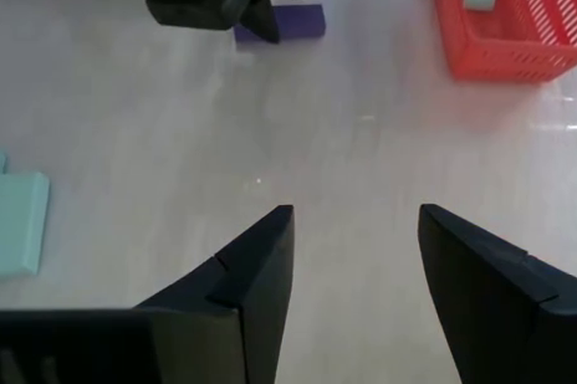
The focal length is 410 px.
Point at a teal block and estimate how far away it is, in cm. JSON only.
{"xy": [9, 239], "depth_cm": 22.7}
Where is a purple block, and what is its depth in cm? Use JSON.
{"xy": [299, 18], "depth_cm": 33.3}
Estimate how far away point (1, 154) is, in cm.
25.5
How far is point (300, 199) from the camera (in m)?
0.272
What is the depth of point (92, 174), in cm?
26.4
